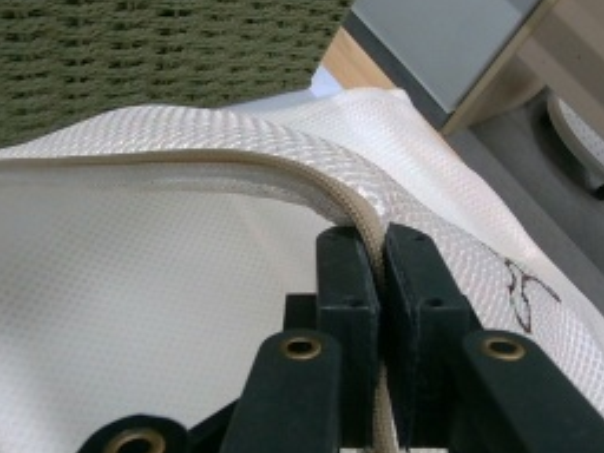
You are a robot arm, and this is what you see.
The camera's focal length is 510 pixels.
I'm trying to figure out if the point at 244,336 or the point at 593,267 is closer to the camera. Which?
point at 244,336
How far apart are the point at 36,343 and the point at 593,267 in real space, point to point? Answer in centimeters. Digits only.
157
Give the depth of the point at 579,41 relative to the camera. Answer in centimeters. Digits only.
123
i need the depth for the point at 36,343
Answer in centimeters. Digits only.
23
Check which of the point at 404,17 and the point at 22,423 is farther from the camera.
point at 404,17
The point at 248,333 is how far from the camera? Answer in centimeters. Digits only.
26
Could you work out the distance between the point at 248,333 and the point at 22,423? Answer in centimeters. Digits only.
10
